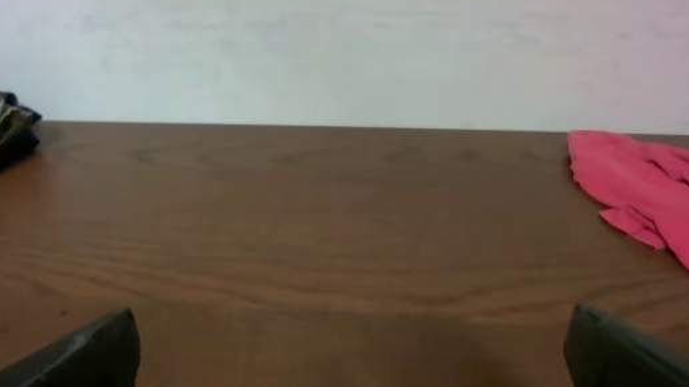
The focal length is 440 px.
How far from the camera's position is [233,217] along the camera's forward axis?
431mm

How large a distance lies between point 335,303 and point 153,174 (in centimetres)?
29.8

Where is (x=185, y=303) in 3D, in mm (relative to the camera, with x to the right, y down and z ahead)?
(-122, 84, 336)

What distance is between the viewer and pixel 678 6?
460 mm

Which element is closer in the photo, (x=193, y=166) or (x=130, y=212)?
(x=130, y=212)

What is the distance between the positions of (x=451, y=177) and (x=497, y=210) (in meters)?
0.076

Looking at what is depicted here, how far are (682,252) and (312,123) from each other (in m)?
0.429

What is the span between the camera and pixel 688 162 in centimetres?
43.6

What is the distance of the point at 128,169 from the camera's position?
52.0 centimetres

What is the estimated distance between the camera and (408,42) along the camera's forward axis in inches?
20.45

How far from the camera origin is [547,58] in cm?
50.7

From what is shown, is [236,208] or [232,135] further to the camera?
[232,135]

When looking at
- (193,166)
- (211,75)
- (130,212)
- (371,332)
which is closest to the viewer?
(371,332)

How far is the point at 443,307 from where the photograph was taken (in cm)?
32.5

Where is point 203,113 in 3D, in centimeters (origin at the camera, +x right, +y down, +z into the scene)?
(-19.9, -11.4, 61.3)

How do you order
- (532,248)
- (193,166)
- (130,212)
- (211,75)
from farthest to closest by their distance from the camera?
(211,75)
(193,166)
(130,212)
(532,248)

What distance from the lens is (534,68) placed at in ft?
1.691

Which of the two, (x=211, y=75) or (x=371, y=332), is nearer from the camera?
(x=371, y=332)

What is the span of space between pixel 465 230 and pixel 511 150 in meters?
0.187

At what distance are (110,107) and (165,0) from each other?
18.9 centimetres

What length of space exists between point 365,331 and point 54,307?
0.238 meters

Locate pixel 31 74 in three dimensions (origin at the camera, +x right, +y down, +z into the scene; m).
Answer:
(-0.449, -0.171, 0.619)

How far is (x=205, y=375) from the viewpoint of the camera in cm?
28.2
